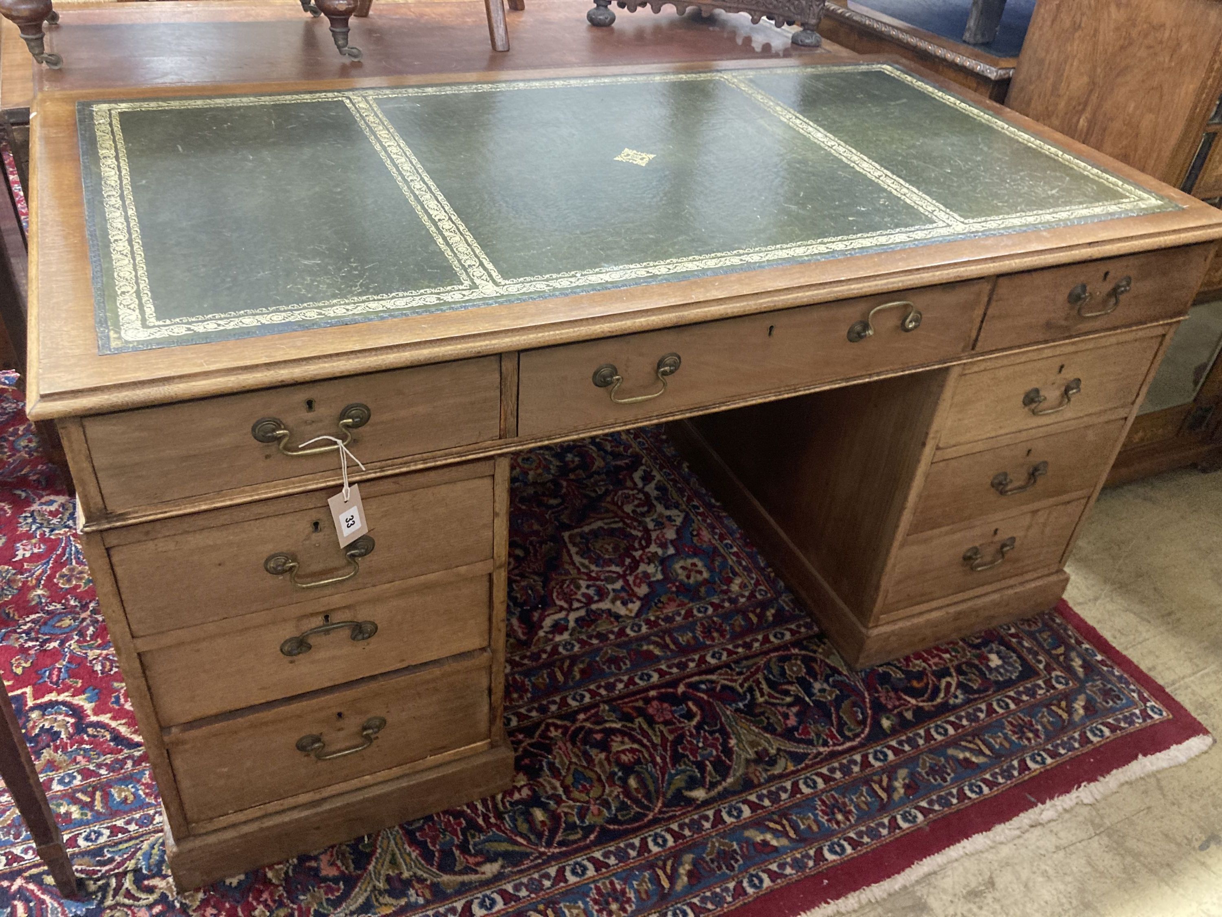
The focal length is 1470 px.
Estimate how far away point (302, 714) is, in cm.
183.0
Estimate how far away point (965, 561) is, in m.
2.294
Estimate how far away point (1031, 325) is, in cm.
195.9
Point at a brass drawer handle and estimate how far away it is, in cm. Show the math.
Location: (284, 435)
Endpoints: (252, 435), (368, 422)
Apparent span = √((368 - 252)² + (435 - 422)²) = 117 px
Real span ≈ 12.4 cm
Distance = focal length × real span / apparent span = 1470 × 12.4 / 117 = 155.8 cm
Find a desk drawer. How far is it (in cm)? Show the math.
Location: (738, 357)
Endpoints: (518, 397), (980, 313)
Apparent span = √((980 - 518)² + (397 - 313)²) = 470 px
Real span ≈ 56.1 cm
Distance = focal length × real span / apparent span = 1470 × 56.1 / 470 = 175.5 cm
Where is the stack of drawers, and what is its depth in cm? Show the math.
Location: (307, 610)
Endpoints: (289, 852), (321, 383)
Apparent span = √((321 - 289)² + (852 - 383)²) = 470 px
Real span ≈ 55.5 cm
Distance = focal length × real span / apparent span = 1470 × 55.5 / 470 = 173.6 cm
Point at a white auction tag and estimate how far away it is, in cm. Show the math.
Location: (345, 498)
Endpoints: (332, 437), (353, 541)
Apparent span = √((353 - 332)² + (541 - 437)²) = 106 px
Real span ≈ 11.9 cm
Distance = focal length × real span / apparent span = 1470 × 11.9 / 106 = 165.0 cm
